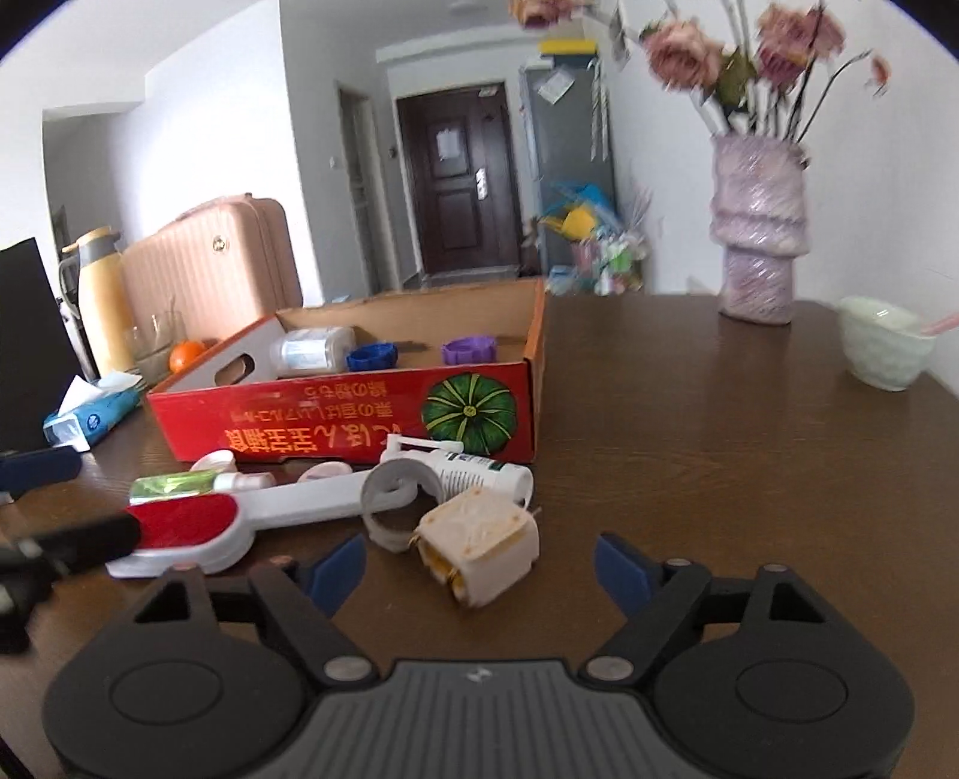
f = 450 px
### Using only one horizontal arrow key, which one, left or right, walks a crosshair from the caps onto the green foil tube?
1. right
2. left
2.

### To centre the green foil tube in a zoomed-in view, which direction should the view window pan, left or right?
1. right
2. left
2.

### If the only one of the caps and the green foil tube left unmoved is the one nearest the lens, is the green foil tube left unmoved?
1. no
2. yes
2.

